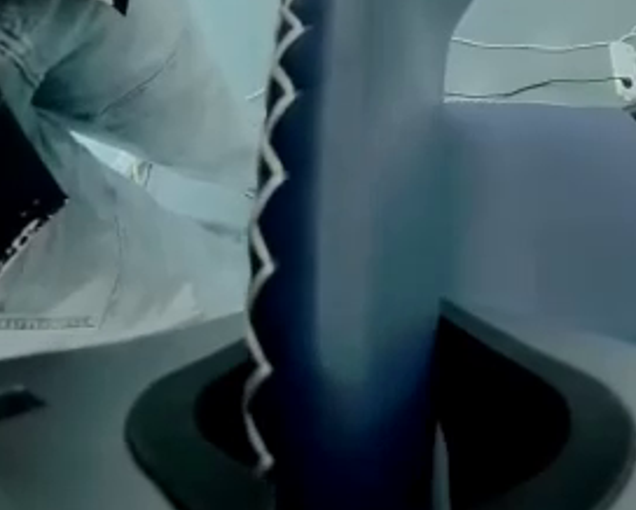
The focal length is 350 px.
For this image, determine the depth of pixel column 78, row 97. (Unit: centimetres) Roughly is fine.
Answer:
Approximately 28 centimetres.
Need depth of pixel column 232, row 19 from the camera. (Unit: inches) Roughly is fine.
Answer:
Looks like 38 inches.
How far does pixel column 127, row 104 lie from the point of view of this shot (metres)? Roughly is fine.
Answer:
Somewhere near 0.32 metres.
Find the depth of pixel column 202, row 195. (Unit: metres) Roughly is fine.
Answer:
I'd estimate 0.94 metres.
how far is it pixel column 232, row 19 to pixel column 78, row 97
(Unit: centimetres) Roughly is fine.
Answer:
Just about 92 centimetres.
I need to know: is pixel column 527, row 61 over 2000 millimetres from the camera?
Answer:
No
